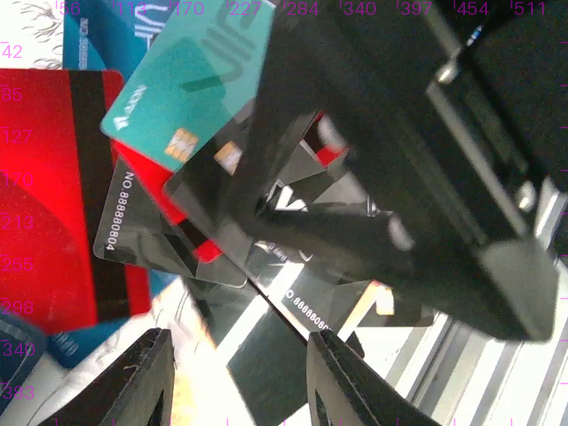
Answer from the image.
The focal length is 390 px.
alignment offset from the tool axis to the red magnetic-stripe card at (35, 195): Left by 0.066 m, up by 0.025 m.
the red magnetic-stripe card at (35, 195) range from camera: 0.121 m.
